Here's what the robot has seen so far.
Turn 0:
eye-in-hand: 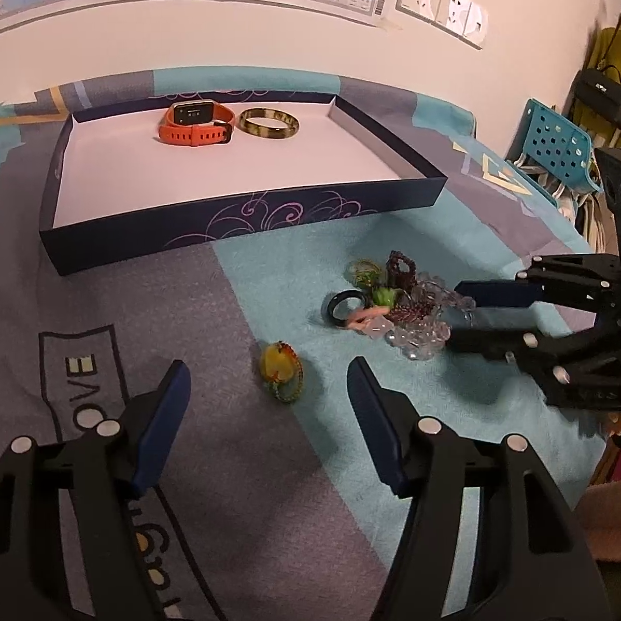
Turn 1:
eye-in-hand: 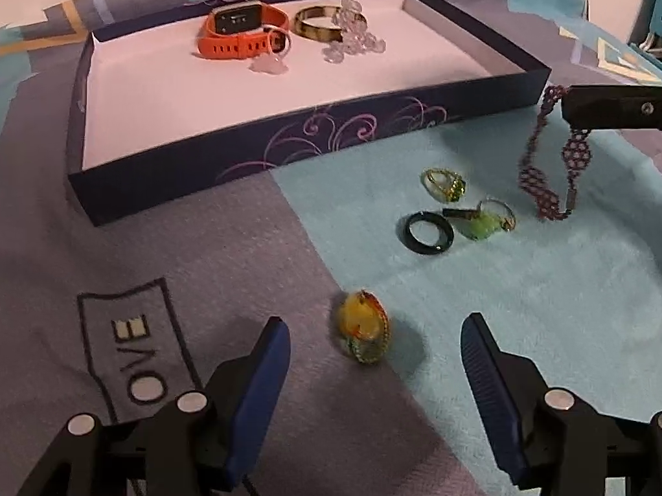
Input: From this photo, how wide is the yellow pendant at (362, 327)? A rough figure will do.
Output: About 18 mm
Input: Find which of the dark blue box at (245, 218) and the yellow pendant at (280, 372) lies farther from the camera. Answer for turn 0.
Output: The dark blue box
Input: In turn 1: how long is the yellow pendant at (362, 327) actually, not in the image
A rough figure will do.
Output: About 26 mm
